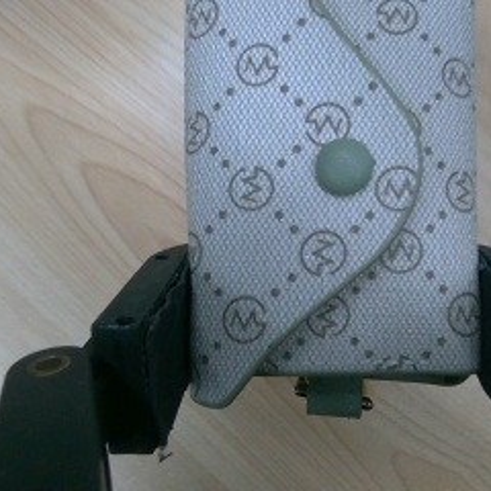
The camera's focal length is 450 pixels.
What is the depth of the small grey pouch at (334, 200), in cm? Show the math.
Actual span ≈ 4.9 cm
Edge pixels: (190, 203), (474, 199)
Span in pixels = √((474 - 190)² + (203 - 199)²) = 284 px
Depth = focal length × actual span / span in pixels = 450 × 4.9 / 284 = 7.8 cm
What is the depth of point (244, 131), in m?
0.073
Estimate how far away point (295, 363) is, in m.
0.076
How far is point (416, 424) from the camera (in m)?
0.154
